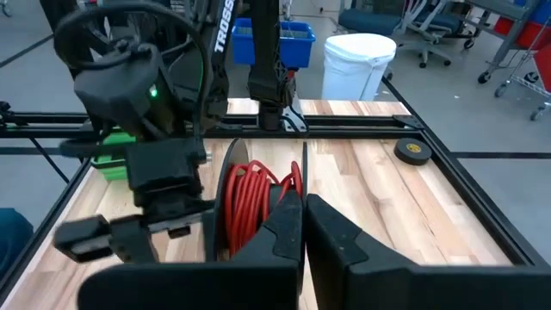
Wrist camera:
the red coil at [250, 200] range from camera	116 mm
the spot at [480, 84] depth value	2895 mm
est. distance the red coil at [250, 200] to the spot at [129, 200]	446 mm
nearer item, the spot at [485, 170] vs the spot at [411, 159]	The spot at [411, 159]
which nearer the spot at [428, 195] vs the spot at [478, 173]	The spot at [428, 195]
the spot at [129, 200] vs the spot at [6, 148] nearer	The spot at [129, 200]
